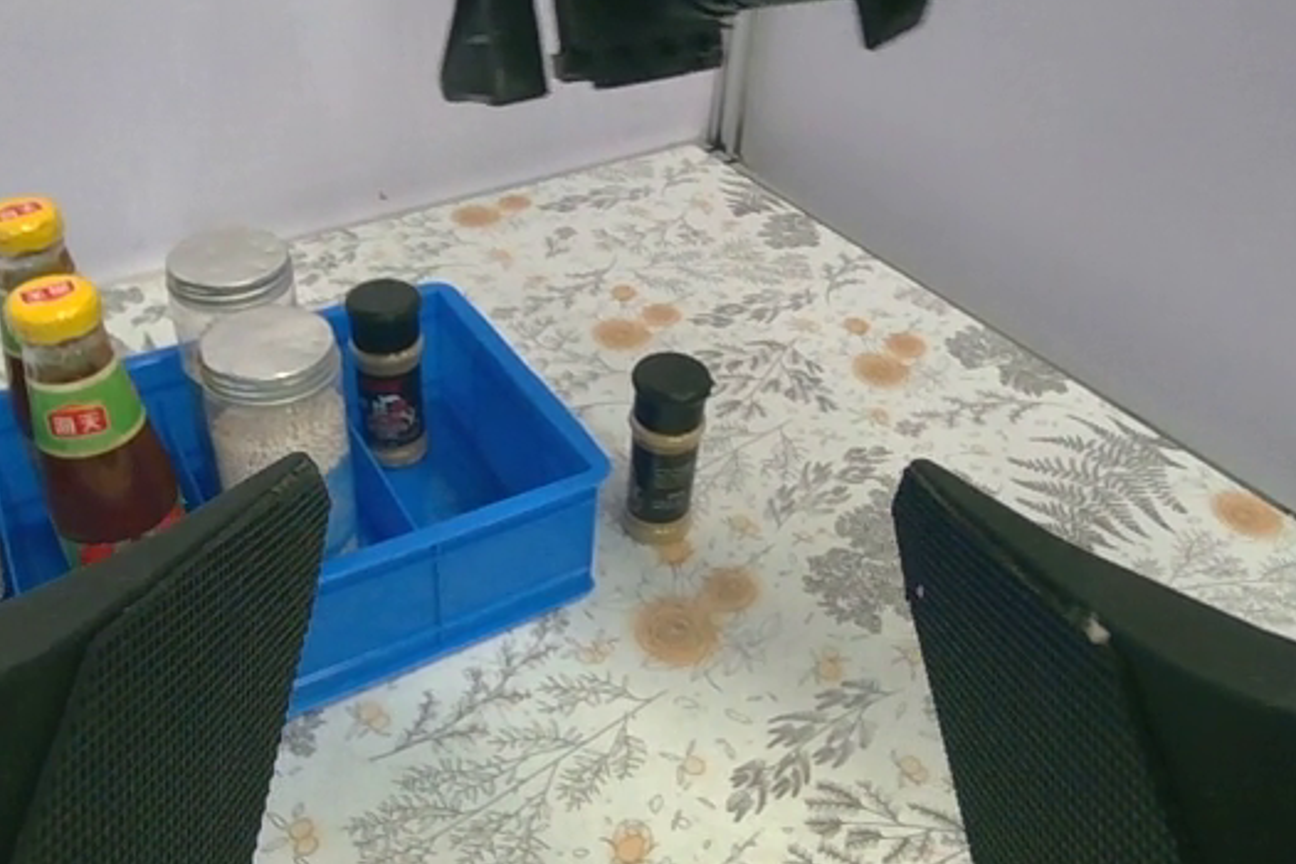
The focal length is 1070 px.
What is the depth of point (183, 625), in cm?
10.1
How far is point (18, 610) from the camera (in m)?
0.092
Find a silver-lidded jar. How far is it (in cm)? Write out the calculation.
Pixel: (228, 262)
Edges: (170, 312), (292, 282)
Size in pixels = √((292 − 170)² + (312 − 282)²) = 126 px
Real size ≈ 5.8 cm
Distance from the camera = focal length × real size / size in pixels = 1070 × 5.8 / 126 = 49.3 cm
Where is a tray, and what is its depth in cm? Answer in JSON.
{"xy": [475, 556], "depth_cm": 49.1}
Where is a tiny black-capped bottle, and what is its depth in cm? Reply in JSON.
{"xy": [672, 383], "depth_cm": 53.9}
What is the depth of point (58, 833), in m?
0.079
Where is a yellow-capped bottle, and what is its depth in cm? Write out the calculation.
Pixel: (112, 485)
Edges: (32, 434), (136, 390)
Size in pixels = √((136 − 32)² + (434 − 390)²) = 113 px
Real size ≈ 4.2 cm
Distance from the camera = focal length × real size / size in pixels = 1070 × 4.2 / 113 = 39.8 cm
